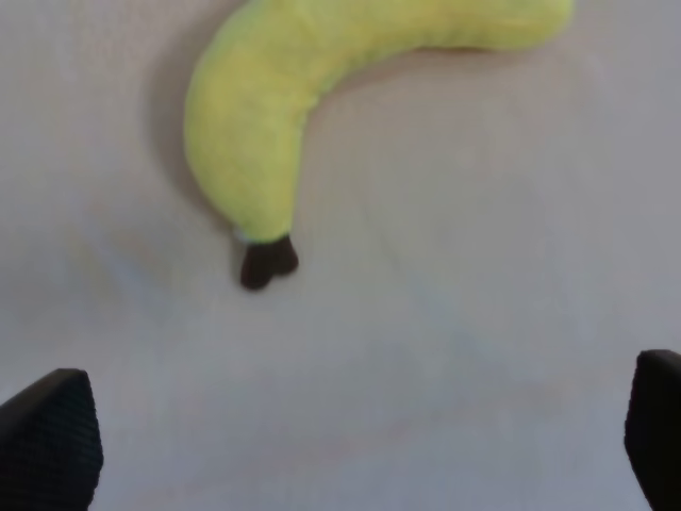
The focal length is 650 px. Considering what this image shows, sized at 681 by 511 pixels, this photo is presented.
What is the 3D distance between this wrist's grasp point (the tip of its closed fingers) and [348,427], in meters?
0.179

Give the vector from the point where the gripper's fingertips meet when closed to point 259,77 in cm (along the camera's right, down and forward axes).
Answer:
(-3.5, -9.5, 12.3)

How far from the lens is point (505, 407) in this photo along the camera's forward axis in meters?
0.293

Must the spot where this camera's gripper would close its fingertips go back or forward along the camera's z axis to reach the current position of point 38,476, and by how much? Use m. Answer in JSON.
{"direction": "back", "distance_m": 0.020}

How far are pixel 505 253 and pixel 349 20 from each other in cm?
12.1

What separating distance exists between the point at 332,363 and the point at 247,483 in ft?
0.216

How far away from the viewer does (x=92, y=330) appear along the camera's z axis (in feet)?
0.953

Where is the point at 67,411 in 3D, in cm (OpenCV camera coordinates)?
(-4.6, 2.6, 10.8)

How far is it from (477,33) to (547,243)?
0.315 feet

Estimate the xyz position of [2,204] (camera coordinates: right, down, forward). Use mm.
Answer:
(-150, -23, 289)

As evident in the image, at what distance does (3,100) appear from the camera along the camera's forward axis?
11.31 inches

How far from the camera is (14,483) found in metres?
0.093

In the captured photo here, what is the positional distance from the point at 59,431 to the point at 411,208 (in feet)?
0.675

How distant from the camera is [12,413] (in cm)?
9.9

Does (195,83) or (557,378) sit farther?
(557,378)

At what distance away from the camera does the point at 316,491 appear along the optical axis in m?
0.293

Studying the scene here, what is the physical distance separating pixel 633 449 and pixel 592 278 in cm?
18.3

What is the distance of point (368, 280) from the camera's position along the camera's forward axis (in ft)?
0.954

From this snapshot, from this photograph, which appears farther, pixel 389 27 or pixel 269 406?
pixel 269 406

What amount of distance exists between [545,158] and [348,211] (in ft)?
0.296

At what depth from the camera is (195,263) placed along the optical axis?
0.290m

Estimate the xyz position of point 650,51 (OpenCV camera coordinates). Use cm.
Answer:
(13.5, -9.0, 28.8)

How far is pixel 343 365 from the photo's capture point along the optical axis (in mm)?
292

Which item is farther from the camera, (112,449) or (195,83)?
(112,449)

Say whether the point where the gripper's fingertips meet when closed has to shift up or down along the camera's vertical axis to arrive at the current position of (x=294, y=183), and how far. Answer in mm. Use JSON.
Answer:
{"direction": "up", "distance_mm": 58}
